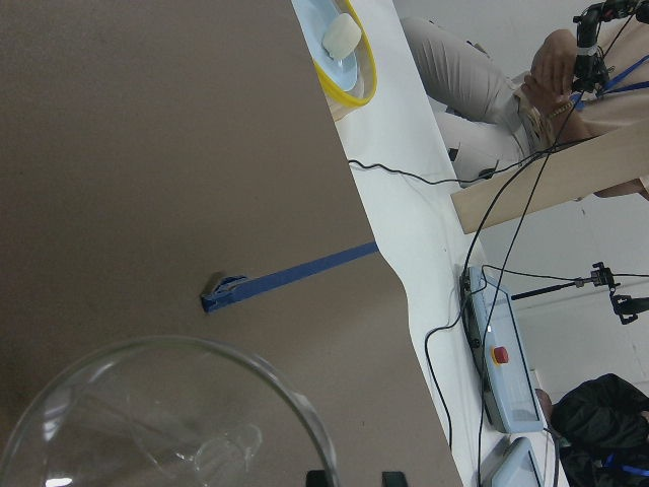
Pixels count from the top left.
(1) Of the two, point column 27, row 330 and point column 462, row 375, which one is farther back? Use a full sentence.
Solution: In this photo, of point column 27, row 330 and point column 462, row 375, the more distant one is point column 462, row 375.
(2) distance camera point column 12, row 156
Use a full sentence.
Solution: In this image, the depth of point column 12, row 156 is roughly 204 millimetres.
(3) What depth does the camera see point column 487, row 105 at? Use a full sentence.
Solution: Looking through the camera, point column 487, row 105 is about 1378 millimetres away.
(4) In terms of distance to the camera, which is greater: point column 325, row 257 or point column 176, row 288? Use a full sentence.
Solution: Of the two, point column 325, row 257 and point column 176, row 288, the farther is point column 325, row 257.
